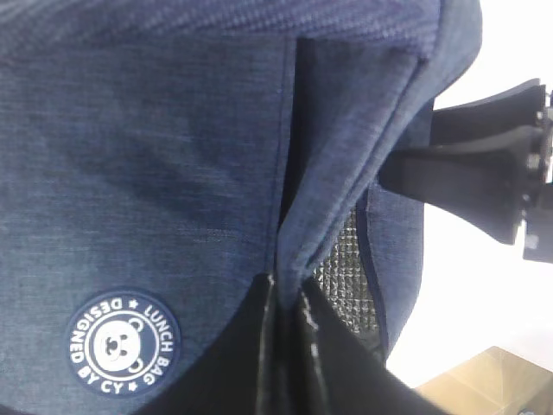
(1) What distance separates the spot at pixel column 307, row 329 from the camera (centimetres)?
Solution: About 8.8 centimetres.
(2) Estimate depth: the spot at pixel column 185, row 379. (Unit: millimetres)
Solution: About 70 millimetres.
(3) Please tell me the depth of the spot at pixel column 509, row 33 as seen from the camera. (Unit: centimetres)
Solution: About 42.0 centimetres.
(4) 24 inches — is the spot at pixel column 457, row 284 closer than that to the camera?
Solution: Yes.
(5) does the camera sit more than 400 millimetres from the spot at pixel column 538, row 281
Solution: Yes.
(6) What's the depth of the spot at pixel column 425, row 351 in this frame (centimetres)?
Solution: About 43.7 centimetres.
